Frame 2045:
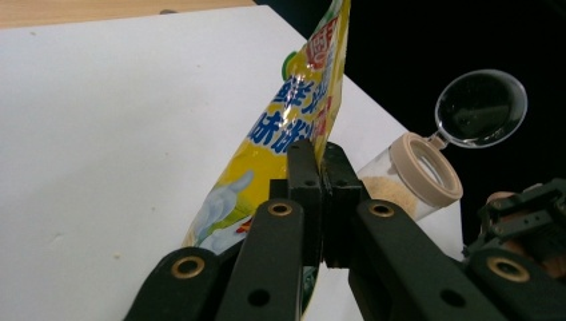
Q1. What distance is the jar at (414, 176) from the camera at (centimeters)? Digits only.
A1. 26.1

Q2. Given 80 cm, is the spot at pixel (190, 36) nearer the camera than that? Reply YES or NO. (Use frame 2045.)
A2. YES.

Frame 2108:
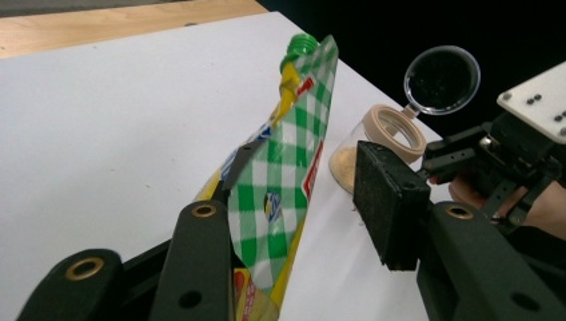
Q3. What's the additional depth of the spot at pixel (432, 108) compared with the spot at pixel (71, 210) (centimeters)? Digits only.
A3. 13.7

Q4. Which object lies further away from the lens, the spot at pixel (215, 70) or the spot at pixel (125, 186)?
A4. spot at pixel (215, 70)

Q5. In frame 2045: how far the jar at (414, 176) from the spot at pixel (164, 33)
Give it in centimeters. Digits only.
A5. 31.0

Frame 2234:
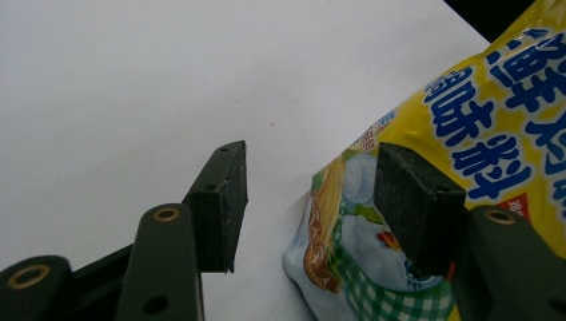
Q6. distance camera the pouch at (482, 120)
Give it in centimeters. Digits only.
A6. 10.6

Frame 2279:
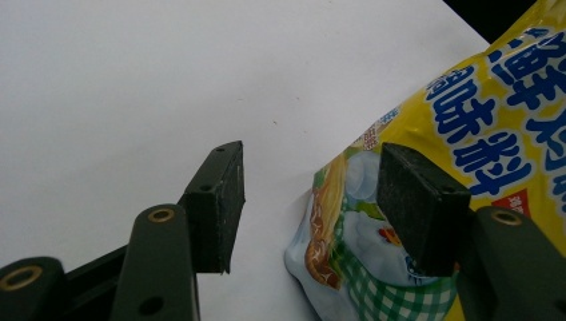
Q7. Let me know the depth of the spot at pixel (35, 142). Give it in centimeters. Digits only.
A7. 15.8

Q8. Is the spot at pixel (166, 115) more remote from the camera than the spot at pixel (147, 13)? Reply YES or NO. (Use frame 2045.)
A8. NO.

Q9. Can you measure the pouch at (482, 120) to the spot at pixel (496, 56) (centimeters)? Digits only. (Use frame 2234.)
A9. 2.6

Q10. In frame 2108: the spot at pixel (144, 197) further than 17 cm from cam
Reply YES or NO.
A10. YES.

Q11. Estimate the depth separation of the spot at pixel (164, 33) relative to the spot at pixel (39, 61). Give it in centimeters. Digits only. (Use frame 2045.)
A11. 10.9

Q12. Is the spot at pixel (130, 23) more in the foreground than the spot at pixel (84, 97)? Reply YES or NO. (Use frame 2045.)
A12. NO.

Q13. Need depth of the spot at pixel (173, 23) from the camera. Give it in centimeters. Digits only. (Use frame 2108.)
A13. 47.9

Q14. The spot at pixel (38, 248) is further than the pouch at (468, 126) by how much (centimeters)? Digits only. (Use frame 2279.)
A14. 2.5

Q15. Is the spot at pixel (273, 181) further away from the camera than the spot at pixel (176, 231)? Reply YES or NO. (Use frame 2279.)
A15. YES.

